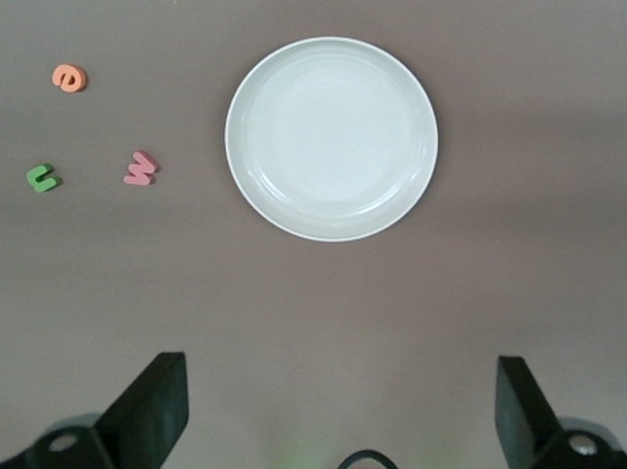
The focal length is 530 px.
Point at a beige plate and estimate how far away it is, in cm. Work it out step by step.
Pixel: (332, 139)
Endpoints: (225, 139), (438, 139)
Apparent span = 438 - 225 = 213 px
True span ≈ 19.9 cm
Distance from the camera = focal length * true span / apparent span = 530 * 19.9 / 213 = 49.5 cm
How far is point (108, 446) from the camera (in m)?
0.112
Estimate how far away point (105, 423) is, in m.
0.114
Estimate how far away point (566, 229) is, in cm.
55.5
